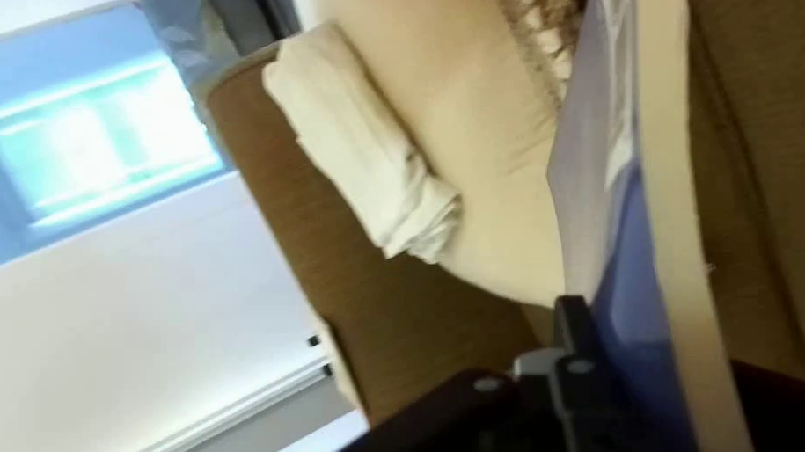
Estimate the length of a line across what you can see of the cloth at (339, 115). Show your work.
Physical span ≈ 21.5 cm
Opposite edges: (285, 40), (440, 253)
Span in pixels = sqrt((440 - 285)^2 + (253 - 40)^2) = 263 px
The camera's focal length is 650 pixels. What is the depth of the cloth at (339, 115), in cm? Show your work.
Distance = focal length * physical span / span in pixels = 650 * 21.5 / 263 = 53.1 cm
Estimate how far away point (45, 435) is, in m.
2.518
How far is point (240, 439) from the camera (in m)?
2.801
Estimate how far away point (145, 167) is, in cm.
324.9
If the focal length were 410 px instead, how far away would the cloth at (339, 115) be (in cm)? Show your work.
Distance = focal length * physical span / span in pixels = 410 * 21.5 / 263 = 33.5 cm
